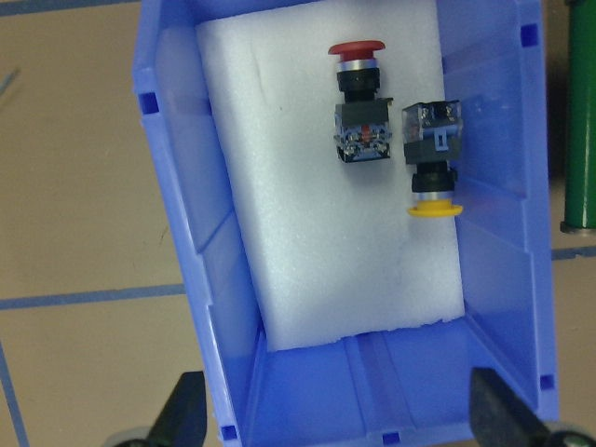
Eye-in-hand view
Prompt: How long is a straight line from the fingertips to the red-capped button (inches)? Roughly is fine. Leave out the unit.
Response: 8

